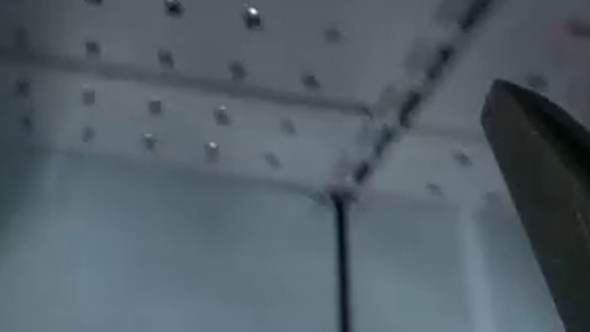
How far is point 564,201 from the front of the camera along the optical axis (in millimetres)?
104

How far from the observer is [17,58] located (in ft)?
0.807

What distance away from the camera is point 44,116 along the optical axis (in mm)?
279

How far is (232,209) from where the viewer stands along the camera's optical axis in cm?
31.0

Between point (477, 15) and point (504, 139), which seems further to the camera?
point (477, 15)

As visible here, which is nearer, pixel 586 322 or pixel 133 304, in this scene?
pixel 586 322

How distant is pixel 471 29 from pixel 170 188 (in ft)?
0.491

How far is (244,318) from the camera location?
0.286 meters

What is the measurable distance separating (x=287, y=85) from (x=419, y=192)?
0.314ft

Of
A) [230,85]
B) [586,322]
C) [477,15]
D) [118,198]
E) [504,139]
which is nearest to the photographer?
[586,322]

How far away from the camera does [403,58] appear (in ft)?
0.784

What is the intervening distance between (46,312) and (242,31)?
0.138 m

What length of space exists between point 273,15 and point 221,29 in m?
0.019

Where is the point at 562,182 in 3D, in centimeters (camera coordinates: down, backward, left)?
(0.2, -10.4, -3.7)

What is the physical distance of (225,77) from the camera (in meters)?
0.252

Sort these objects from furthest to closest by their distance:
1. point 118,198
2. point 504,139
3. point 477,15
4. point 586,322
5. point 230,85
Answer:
1. point 118,198
2. point 230,85
3. point 477,15
4. point 504,139
5. point 586,322

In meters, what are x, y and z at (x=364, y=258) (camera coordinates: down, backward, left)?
(0.041, -0.314, -0.029)

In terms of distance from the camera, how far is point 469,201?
325 millimetres

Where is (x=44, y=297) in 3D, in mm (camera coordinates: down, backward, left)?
(54, -268, 102)

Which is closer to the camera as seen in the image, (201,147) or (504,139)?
(504,139)

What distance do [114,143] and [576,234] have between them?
0.745 ft

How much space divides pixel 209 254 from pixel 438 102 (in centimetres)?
11.5

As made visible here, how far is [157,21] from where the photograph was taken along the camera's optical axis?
225mm
